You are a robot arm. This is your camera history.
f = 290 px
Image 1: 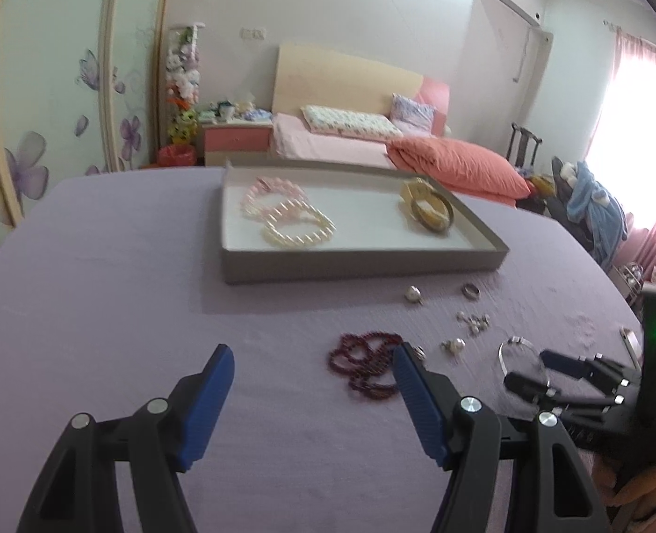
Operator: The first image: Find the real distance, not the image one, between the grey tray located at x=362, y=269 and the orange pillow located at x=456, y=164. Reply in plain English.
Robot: roughly 118.7 cm
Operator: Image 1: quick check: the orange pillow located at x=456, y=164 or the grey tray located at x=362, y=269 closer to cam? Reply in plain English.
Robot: That would be the grey tray.
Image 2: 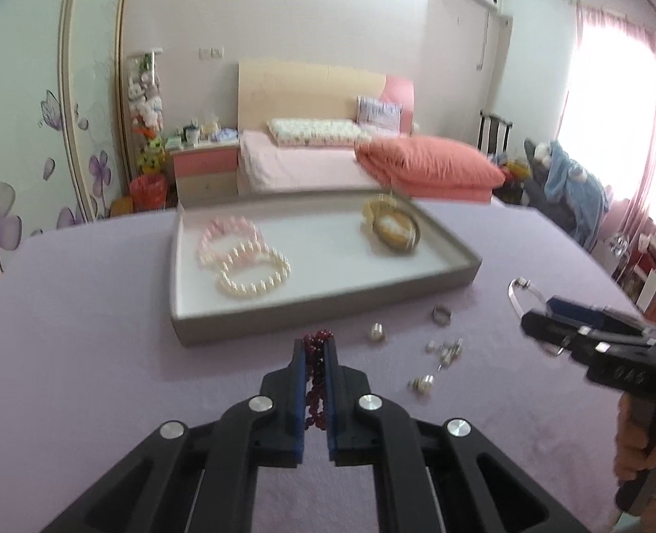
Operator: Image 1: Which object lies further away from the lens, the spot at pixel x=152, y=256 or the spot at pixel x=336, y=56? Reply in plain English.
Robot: That would be the spot at pixel x=336, y=56.
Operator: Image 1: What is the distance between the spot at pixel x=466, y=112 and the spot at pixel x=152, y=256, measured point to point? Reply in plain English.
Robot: About 292.2 cm apart.
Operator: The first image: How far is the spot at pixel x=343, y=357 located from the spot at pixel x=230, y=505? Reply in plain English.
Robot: Close to 12.4 cm.
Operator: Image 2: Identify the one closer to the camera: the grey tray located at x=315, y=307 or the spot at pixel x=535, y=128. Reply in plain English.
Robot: The grey tray located at x=315, y=307 is closer.
